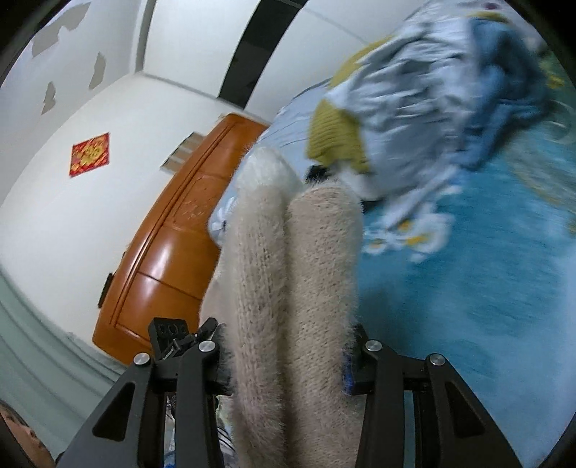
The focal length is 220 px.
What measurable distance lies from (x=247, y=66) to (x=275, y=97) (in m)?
0.354

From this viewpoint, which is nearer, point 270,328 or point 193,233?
point 270,328

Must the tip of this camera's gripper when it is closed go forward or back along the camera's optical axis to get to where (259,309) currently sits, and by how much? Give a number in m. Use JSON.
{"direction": "back", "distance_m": 0.055}

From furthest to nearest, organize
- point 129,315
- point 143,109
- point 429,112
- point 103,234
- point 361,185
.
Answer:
point 143,109 → point 103,234 → point 129,315 → point 361,185 → point 429,112

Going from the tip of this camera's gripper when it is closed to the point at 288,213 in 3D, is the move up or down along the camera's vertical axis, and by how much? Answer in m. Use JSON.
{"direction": "up", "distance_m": 0.050}

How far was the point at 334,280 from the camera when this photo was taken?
7.7 centimetres

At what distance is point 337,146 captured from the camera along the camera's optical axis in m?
0.344

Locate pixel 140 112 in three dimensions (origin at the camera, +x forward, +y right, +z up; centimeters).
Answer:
(122.1, -116.9, 107.6)

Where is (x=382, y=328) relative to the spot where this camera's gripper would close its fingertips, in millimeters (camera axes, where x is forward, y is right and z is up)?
(121, 119, -66)

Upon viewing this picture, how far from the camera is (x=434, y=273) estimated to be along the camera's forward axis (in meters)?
0.212

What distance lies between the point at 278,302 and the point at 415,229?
0.269 meters

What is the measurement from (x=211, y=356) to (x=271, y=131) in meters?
1.155

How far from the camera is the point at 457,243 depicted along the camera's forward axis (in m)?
0.195

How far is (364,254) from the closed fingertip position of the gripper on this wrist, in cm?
27.2

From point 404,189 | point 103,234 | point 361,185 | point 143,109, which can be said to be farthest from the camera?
point 143,109

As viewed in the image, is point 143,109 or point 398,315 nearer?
point 398,315

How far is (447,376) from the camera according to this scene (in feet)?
0.175

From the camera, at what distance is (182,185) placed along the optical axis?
107.5cm

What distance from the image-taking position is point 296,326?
0.075 metres

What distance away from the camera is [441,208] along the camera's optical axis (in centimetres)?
23.4

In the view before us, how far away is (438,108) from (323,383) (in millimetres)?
313

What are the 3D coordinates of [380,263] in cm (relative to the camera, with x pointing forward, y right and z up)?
(31.5, 14.1, -2.4)

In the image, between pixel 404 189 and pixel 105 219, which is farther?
pixel 105 219

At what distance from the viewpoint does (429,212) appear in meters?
0.254

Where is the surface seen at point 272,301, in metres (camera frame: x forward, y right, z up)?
(0.076, -0.005, -0.019)

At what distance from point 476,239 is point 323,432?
0.229 m

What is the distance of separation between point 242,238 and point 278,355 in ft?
0.146
